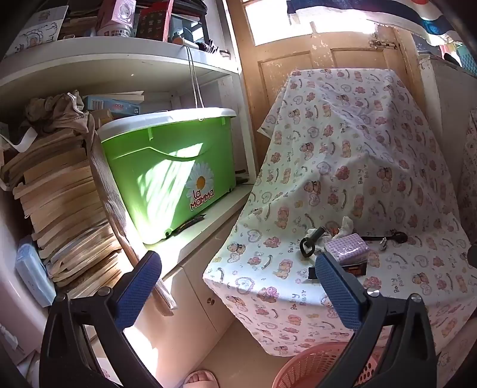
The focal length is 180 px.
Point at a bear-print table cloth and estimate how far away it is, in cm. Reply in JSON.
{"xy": [353, 148], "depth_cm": 32.7}
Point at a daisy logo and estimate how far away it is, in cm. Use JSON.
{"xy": [199, 184], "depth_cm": 48.0}
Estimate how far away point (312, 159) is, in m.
0.40
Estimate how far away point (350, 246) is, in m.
0.26
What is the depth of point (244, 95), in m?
0.56
